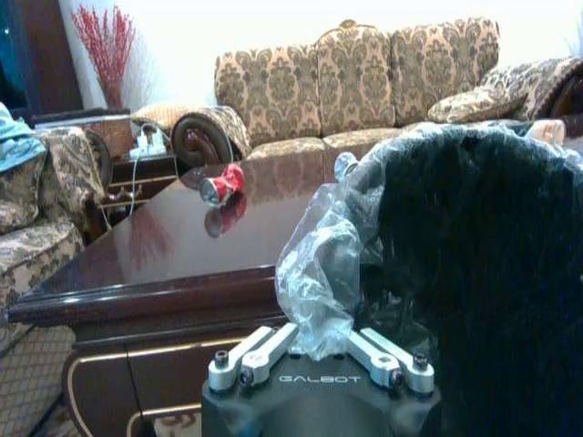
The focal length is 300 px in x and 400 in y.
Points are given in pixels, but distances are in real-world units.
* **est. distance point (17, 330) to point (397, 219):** 3 feet
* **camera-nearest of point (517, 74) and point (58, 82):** point (517, 74)
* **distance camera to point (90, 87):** 8 feet
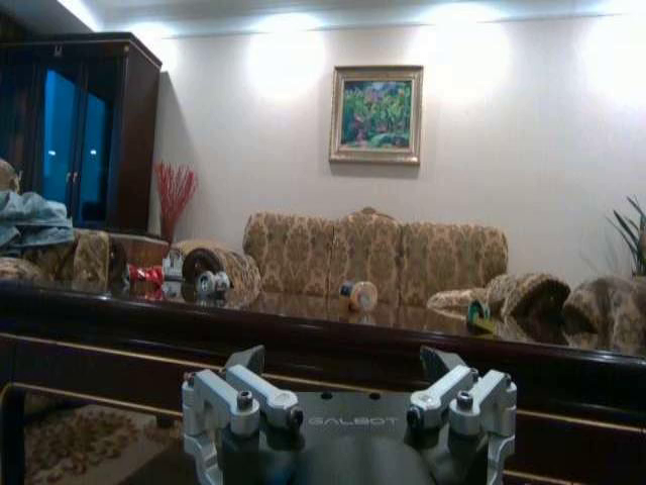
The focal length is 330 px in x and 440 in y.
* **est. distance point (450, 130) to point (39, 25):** 13 feet
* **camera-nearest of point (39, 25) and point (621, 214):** point (621, 214)
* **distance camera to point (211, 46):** 10 feet
